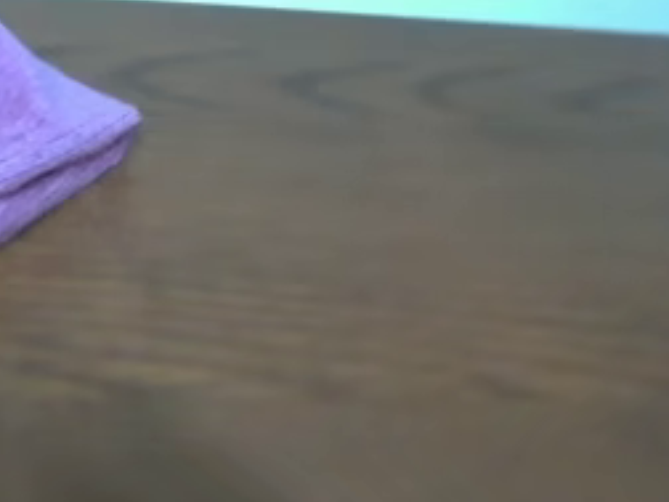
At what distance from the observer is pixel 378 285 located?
45.0cm

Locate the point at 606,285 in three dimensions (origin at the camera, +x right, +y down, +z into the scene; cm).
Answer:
(14.0, 1.8, 49.6)

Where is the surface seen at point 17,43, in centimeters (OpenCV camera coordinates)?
(-17.3, -11.4, 44.8)

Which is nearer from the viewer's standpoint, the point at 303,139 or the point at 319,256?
the point at 319,256

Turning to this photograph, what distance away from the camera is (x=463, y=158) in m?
0.553

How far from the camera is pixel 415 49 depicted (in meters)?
0.647

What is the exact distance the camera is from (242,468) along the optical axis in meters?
0.350

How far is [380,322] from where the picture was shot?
43.2 cm

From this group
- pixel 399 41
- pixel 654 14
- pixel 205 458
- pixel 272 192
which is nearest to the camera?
pixel 205 458

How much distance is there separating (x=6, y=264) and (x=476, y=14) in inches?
18.20

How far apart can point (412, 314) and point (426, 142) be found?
0.501ft

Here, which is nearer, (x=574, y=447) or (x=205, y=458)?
(x=205, y=458)

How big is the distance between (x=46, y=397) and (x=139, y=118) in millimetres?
178

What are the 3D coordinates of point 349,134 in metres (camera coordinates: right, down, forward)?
(0.006, -0.072, 0.544)

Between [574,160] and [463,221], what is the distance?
114mm

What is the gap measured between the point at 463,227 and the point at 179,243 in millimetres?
163

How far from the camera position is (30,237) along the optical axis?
41.1 cm

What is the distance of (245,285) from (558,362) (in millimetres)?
154

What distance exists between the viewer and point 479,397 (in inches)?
16.24

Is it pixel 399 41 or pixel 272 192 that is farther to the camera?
pixel 399 41

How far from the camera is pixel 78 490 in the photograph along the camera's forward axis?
32.2 centimetres

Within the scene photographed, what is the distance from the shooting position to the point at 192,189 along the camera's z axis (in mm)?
469

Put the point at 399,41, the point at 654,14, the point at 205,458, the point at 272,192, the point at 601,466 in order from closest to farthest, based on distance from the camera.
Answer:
the point at 205,458 < the point at 601,466 < the point at 272,192 < the point at 399,41 < the point at 654,14
